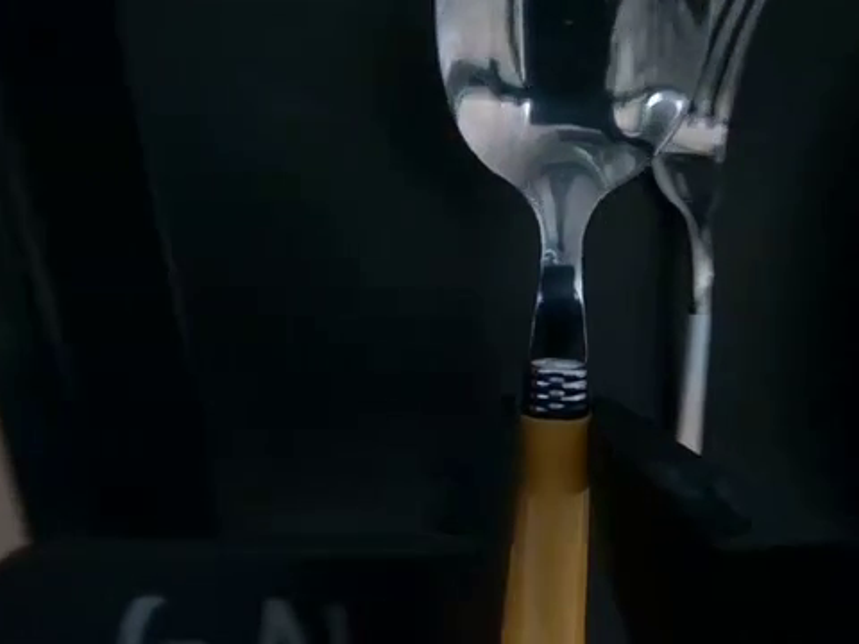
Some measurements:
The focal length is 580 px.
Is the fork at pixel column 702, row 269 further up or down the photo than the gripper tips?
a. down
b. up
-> b.
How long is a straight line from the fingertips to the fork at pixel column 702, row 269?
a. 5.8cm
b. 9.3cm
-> a.
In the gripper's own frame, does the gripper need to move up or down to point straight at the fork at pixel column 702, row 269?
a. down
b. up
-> b.
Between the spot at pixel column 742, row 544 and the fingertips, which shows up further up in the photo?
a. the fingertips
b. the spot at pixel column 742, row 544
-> a.
